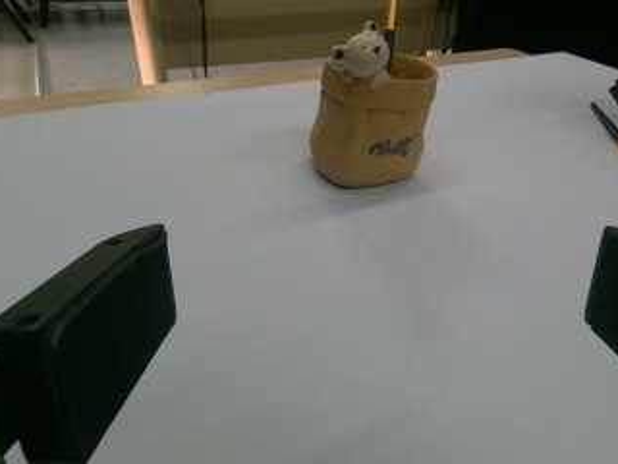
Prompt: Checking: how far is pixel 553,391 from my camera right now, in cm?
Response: Measured from the camera, pixel 553,391 is 17.7 cm away.

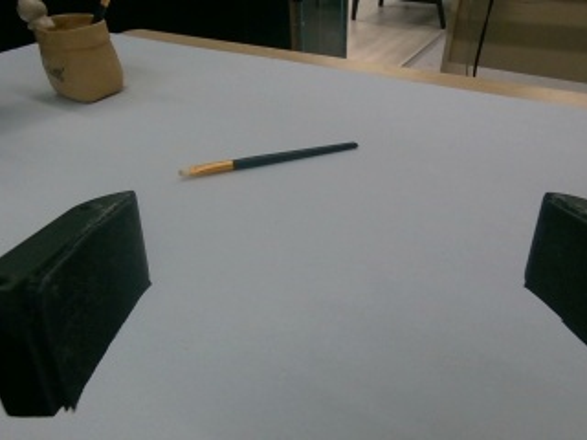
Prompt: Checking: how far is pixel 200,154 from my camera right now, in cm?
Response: Measured from the camera, pixel 200,154 is 35.4 cm away.

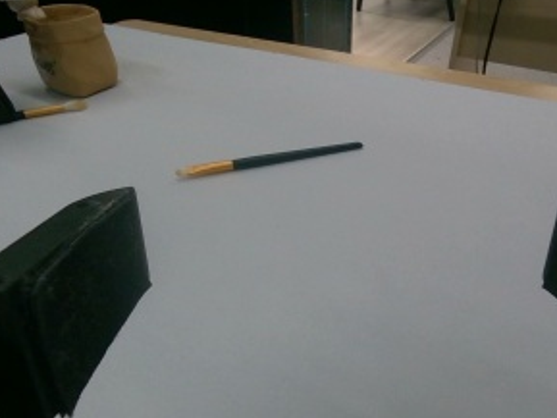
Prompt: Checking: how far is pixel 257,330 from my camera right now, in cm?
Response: Measured from the camera, pixel 257,330 is 21.5 cm away.

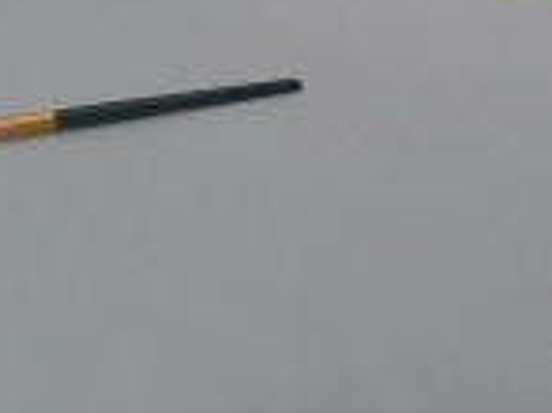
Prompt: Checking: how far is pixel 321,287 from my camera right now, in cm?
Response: Measured from the camera, pixel 321,287 is 26.6 cm away.

